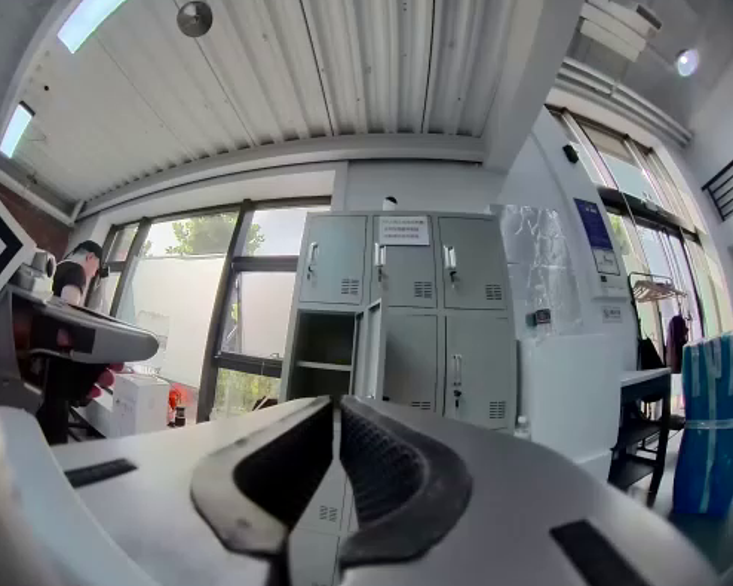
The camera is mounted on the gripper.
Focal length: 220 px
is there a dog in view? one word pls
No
Give me the range from the camera to the door at (367, 347). Give it in mm. A rough figure will do.
696 mm
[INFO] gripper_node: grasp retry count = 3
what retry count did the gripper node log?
The gripper node logged a grasp retry count of 3.
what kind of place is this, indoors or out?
It's an indoor room with large windows and a corrugated ceiling.
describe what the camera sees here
A wide-angle view past a gripper's dark textured fingers shows grey metal lockers with one compartment open, tall windows, a person in a dark cap on the left and a blue wrapped item on the right.
How far does the camera sit from pixel (282, 411) (mm)? A rough figure will do.
89 mm
